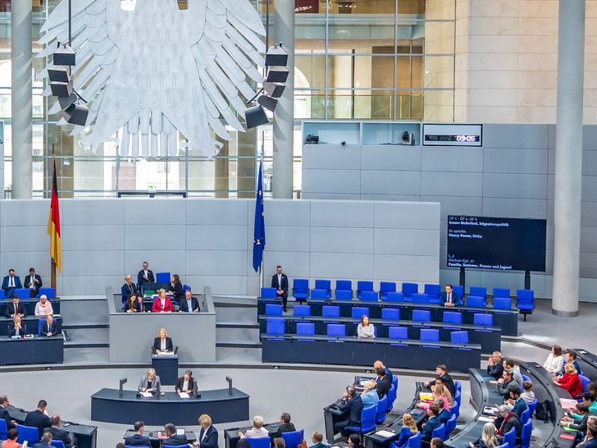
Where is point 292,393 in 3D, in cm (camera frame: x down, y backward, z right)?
(275, -1695, -13)

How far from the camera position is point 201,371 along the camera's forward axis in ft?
58.7

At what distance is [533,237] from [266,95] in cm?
1109

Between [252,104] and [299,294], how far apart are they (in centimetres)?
850

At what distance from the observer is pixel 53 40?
14.6m

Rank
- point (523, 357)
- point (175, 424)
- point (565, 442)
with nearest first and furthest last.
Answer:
1. point (565, 442)
2. point (175, 424)
3. point (523, 357)

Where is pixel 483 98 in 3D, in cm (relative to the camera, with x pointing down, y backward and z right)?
(-291, -2444, 422)

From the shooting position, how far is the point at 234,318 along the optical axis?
824 inches

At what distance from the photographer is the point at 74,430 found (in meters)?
13.2

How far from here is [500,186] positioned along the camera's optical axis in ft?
78.2

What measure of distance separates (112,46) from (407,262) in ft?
33.2

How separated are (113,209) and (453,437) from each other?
10524mm

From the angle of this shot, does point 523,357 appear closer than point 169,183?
Yes

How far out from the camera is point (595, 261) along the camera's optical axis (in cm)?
2420

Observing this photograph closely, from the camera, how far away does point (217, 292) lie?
72.6 feet

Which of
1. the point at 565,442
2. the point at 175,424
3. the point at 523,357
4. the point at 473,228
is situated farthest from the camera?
the point at 473,228

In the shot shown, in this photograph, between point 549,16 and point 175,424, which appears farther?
point 549,16

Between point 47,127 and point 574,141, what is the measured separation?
11.7m

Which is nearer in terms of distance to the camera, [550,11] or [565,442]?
[565,442]

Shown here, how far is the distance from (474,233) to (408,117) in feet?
12.9

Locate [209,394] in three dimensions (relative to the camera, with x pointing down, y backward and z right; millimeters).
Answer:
(2544, -15426, -1352)

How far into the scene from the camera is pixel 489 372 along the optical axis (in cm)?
1659

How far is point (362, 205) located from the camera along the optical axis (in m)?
22.1
